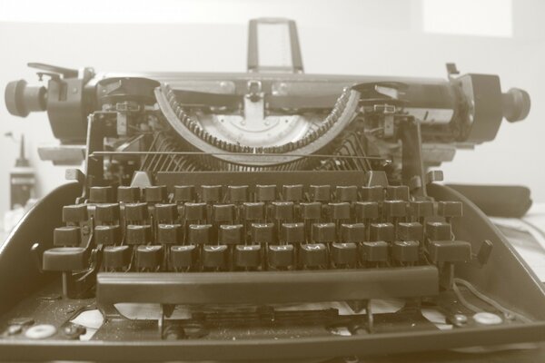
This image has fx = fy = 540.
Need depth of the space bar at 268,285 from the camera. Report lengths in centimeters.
The camera is 32.3 centimeters from the space bar at 268,285.
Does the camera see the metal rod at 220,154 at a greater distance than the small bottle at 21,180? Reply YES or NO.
NO.
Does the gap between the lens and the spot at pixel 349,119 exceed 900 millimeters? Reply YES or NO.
NO.
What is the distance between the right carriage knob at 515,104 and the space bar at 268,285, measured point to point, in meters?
My estimate is 0.302 meters.
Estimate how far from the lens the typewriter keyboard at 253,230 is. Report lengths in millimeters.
It's 336 millimeters away.
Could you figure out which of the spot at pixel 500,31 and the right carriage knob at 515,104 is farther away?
My answer is the spot at pixel 500,31.
